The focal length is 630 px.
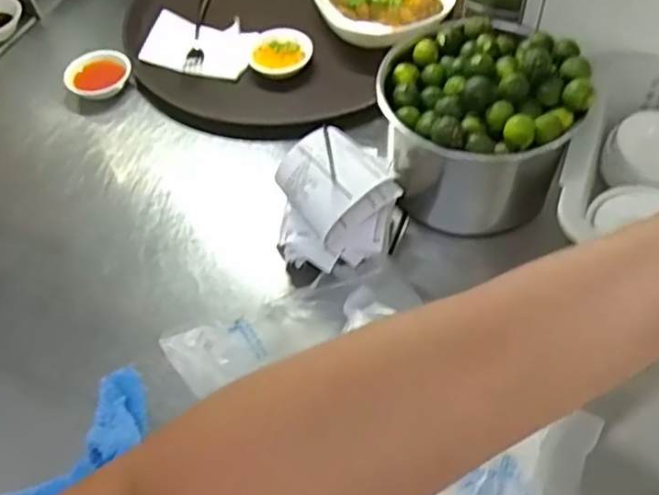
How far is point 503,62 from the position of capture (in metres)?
0.544

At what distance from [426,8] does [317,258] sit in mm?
367

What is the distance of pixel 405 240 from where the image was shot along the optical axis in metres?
0.584

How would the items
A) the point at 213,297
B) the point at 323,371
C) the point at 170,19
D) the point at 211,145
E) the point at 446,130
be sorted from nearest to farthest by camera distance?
the point at 323,371, the point at 446,130, the point at 213,297, the point at 211,145, the point at 170,19

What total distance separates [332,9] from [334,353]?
2.054 ft

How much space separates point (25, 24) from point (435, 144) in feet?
2.050

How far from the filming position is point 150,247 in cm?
59.6

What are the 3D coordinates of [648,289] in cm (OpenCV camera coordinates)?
(10.0, 1.3, 19.7)

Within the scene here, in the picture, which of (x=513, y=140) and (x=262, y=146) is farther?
(x=262, y=146)

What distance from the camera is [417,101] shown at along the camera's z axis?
55.3 centimetres

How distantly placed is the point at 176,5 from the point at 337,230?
0.462 metres

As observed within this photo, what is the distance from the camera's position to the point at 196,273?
0.578 m

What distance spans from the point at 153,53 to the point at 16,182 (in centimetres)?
22.1

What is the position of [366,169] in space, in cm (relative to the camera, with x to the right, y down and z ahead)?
(3.1, -6.5, 52.5)

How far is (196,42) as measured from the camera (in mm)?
766

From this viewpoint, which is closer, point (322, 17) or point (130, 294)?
point (130, 294)

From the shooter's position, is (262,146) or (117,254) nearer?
(117,254)

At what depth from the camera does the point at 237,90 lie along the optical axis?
73.0 centimetres

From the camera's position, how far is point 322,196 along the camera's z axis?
1.690 feet

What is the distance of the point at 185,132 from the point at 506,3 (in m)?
0.359

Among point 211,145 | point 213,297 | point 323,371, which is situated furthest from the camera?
point 211,145

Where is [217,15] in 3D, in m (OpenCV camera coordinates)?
(-0.145, -0.300, 0.814)

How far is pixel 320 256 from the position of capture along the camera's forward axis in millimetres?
533
